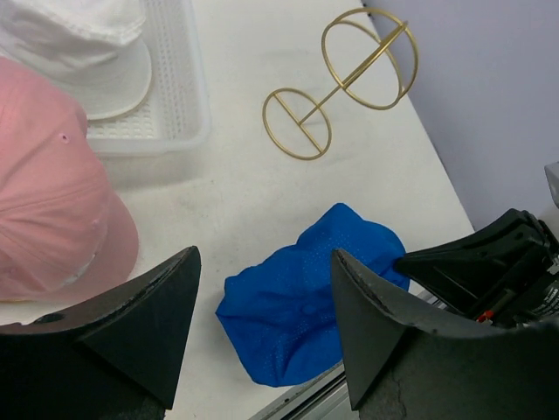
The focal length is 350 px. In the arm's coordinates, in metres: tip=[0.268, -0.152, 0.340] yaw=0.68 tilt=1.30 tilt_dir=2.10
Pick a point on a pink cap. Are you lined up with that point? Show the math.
Pink cap: pixel (68, 235)
Going straight down, the gripper lands at: (150, 312)
Gap right in the picture ≈ -0.087 m
Gap up in the picture ≈ 0.029 m
Picture right, in the arm's axes = (cos(yaw), sin(yaw)) = (cos(0.68), sin(0.68)) = (0.778, 0.629)
Picture up, in the arm's axes = (-sin(yaw), cos(yaw)) = (-0.629, 0.778)
Move = gap right × picture right + gap up × picture up = -0.087 × (0.778, 0.629) + 0.029 × (-0.629, 0.778) = (-0.086, -0.032) m
Goal = tip + move = (0.268, -0.152) + (-0.086, -0.032) = (0.182, -0.184) m
Length of the move = √((-0.086)² + (-0.032)²) = 0.092 m
Lined up (within 0.02 m)? 0.092 ≥ 0.02, so no
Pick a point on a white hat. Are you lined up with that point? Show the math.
White hat: pixel (84, 44)
Going straight down, the gripper lands at: (150, 312)
Gap right in the picture ≈ -0.121 m
Gap up in the picture ≈ 0.245 m
Picture right, in the arm's axes = (cos(yaw), sin(yaw)) = (cos(0.68), sin(0.68)) = (0.778, 0.629)
Picture up, in the arm's axes = (-sin(yaw), cos(yaw)) = (-0.629, 0.778)
Move = gap right × picture right + gap up × picture up = -0.121 × (0.778, 0.629) + 0.245 × (-0.629, 0.778) = (-0.248, 0.115) m
Goal = tip + move = (0.268, -0.152) + (-0.248, 0.115) = (0.020, -0.037) m
Length of the move = √((-0.248)² + 0.115²) = 0.273 m
Lined up (within 0.02 m)? 0.273 ≥ 0.02, so no
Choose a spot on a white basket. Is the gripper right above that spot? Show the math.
White basket: pixel (173, 122)
Going straight down, the gripper lands at: (150, 312)
Gap right in the picture ≈ -0.011 m (measured parallel to the ground, though from here the point appears right of the landing spot)
Gap up in the picture ≈ 0.248 m
Picture right, in the arm's axes = (cos(yaw), sin(yaw)) = (cos(0.68), sin(0.68)) = (0.778, 0.629)
Picture up, in the arm's axes = (-sin(yaw), cos(yaw)) = (-0.629, 0.778)
Move = gap right × picture right + gap up × picture up = -0.011 × (0.778, 0.629) + 0.248 × (-0.629, 0.778) = (-0.165, 0.186) m
Goal = tip + move = (0.268, -0.152) + (-0.165, 0.186) = (0.103, 0.034) m
Length of the move = √((-0.165)² + 0.186²) = 0.249 m
Lined up (within 0.02 m)? 0.249 ≥ 0.02, so no
